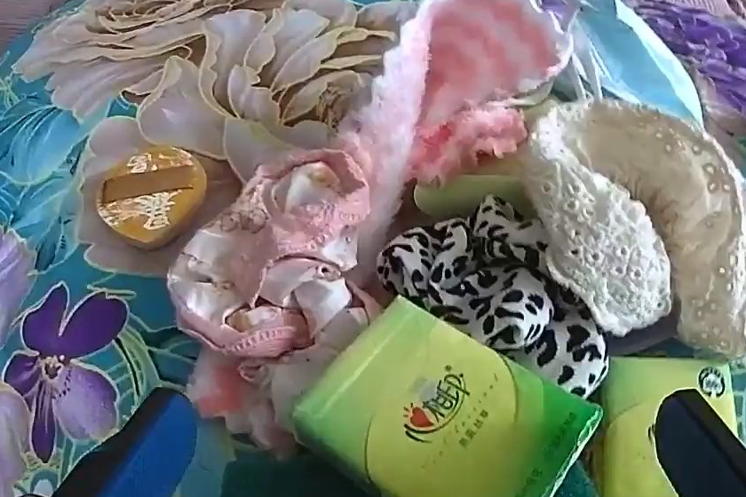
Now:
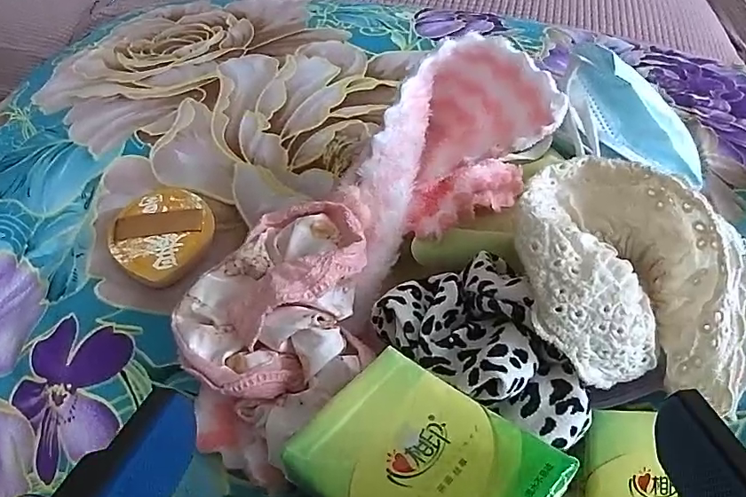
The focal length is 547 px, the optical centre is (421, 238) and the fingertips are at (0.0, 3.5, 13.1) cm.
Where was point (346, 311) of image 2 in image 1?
[350, 261]
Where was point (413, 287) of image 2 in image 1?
[419, 235]
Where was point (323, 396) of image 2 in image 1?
[331, 351]
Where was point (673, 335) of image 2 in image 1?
[687, 280]
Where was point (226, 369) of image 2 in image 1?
[226, 328]
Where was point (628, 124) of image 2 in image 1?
[629, 69]
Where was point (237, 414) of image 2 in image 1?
[240, 376]
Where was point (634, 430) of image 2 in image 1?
[649, 378]
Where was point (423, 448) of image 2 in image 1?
[441, 400]
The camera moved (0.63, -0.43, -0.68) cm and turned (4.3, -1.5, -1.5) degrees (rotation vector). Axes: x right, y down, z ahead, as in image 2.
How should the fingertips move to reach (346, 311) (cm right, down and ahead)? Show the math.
Same point in image 1: (350, 261)
Lens distortion: small
With the camera's turn undone = (350, 261) rotated by (-4.3, 1.5, 1.5) degrees = (363, 301)
Parallax in x = 363 - 346 = 17 px
Pixels from centre = 363 - 421 = -58 px
Depth = (focal length · move right - pixels from centre · move ahead) / parallax = (547 · 0.63 - (-58) · (-0.68)) / 17 = (344.61 - 39.44) / 17 = 305.17 / 17 = 18.0 cm
Right of the camera = (x - centre x) · depth / focal length = (346 - 421) · 18.0 / 547 = -2.5 cm
Down from the camera = (y - centre y) · depth / focal length = (311 - 238) · 18.0 / 547 = 2.4 cm
From the fingertips = (right, down, depth) - fingertips = (-2.5, 2.4, 18.0) - (0.0, 3.5, 13.1) = (-2.5, -1.1, 4.9) cm
Is that point where the fingertips would close? no
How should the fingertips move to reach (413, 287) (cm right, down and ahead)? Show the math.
Same point in image 1: (419, 235)
Lens distortion: small
With the camera's turn undone = (419, 235) rotated by (-4.3, 1.5, 1.5) degrees = (433, 276)
Parallax in x = 433 - 413 = 20 px
Pixels from centre = 433 - 421 = 12 px
Depth = (focal length · move right - pixels from centre · move ahead) / parallax = (547 · 0.63 - 12 · (-0.68)) / 20 = (344.61 - (-8.16)) / 20 = 352.77 / 20 = 17.6 cm
Right of the camera = (x - centre x) · depth / focal length = (413 - 421) · 17.6 / 547 = -0.3 cm
Down from the camera = (y - centre y) · depth / focal length = (287 - 238) · 17.6 / 547 = 1.6 cm
From the fingertips = (right, down, depth) - fingertips = (-0.3, 1.6, 17.6) - (0.0, 3.5, 13.1) = (-0.3, -1.9, 4.5) cm
Is that point where the fingertips would close? no
